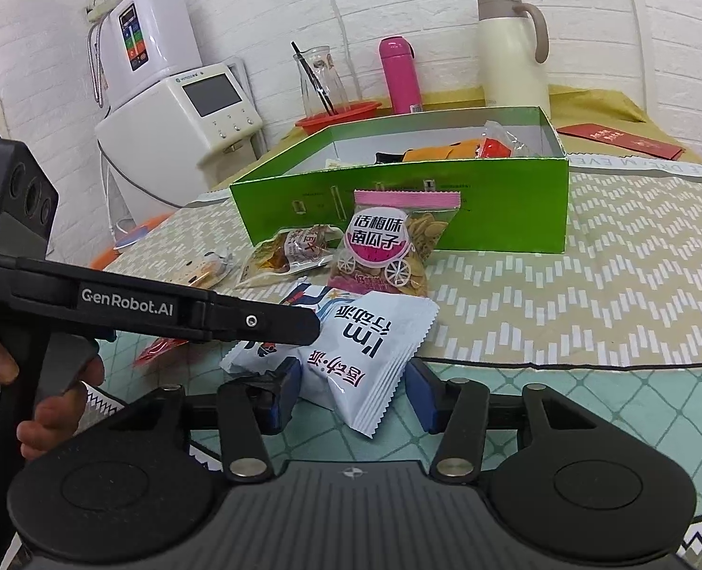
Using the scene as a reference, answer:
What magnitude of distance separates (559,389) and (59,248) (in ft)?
3.871

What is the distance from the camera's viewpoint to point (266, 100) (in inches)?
32.64

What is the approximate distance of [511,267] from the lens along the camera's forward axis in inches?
8.53

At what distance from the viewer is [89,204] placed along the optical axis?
87.2 cm

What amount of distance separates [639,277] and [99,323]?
0.929ft

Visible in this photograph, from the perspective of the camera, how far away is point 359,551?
0.038 meters

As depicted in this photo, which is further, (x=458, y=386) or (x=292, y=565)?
(x=458, y=386)

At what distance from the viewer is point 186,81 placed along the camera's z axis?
2.147 ft

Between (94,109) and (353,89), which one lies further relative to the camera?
(94,109)

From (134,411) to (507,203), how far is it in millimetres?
225

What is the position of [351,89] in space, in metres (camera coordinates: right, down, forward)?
(0.001, -0.461, 0.743)

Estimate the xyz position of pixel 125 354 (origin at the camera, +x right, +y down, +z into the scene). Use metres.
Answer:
(-0.188, 0.059, 0.246)

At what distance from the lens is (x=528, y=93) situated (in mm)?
509

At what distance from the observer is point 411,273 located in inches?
7.96

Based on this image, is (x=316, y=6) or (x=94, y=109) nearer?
(x=316, y=6)

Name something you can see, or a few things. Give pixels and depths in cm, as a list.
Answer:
- open green box (494,198): 21.2 cm

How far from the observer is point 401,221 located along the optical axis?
0.649 feet

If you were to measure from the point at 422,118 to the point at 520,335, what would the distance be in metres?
0.318
